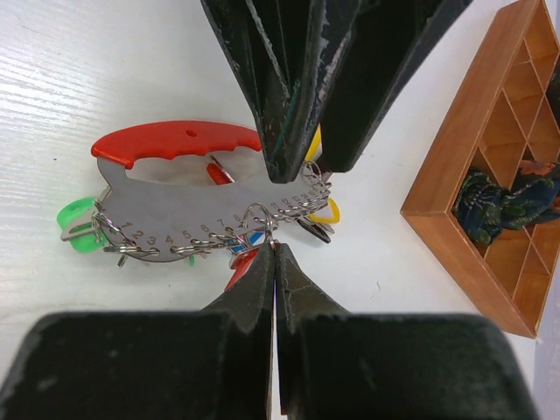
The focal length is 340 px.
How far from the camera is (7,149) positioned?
169 mm

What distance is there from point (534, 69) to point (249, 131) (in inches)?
15.34

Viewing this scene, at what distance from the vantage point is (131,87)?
201 millimetres

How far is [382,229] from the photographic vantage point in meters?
0.327

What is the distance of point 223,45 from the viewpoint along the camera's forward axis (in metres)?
0.124

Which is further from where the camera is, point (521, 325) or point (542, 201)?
point (521, 325)

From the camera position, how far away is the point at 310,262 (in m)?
0.278

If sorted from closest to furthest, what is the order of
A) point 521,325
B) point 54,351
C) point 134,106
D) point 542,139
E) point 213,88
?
1. point 54,351
2. point 134,106
3. point 213,88
4. point 521,325
5. point 542,139

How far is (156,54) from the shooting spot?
0.685 ft

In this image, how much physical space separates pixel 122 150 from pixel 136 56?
0.081 m

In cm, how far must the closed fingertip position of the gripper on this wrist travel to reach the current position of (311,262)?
13.3

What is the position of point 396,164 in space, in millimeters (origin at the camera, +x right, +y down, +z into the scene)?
(116, -46, 338)

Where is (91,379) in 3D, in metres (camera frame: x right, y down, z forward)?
(-0.017, 0.015, 0.030)

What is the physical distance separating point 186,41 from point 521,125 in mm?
401

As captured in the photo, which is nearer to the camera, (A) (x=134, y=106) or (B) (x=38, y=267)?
(B) (x=38, y=267)

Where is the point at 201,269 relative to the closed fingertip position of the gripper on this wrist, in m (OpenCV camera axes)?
(-0.050, 0.022, 0.077)

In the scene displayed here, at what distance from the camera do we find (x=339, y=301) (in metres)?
0.296

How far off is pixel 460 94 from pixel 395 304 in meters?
0.253

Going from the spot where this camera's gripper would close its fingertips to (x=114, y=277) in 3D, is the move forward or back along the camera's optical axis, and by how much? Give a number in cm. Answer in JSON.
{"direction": "forward", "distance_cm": 4.7}

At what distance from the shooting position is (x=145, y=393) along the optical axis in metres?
0.029

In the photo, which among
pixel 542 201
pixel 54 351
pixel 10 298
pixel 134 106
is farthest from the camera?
pixel 542 201

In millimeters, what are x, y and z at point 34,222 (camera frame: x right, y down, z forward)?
(-127, 6, 175)

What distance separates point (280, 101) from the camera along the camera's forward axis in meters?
0.118

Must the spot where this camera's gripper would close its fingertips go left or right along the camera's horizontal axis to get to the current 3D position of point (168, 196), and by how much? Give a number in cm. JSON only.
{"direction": "left", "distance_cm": 4.5}

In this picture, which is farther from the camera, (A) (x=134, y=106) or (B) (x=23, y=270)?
(A) (x=134, y=106)

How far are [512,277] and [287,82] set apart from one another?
40.1cm

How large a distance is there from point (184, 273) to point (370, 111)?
6.05 inches
